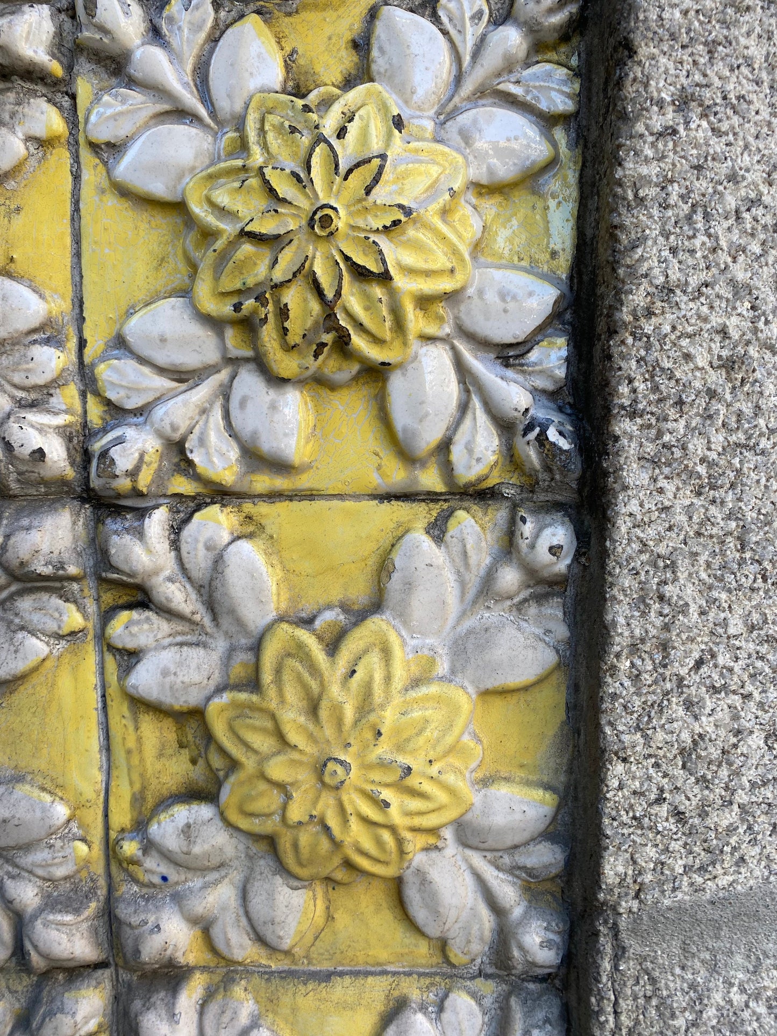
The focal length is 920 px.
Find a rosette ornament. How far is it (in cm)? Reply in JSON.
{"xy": [332, 232], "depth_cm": 27.2}
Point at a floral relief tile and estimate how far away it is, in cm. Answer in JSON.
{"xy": [336, 733], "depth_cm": 28.5}
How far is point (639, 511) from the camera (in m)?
0.27
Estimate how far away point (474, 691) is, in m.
0.29
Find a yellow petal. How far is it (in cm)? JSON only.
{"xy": [371, 666], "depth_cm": 28.6}
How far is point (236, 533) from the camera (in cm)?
29.3
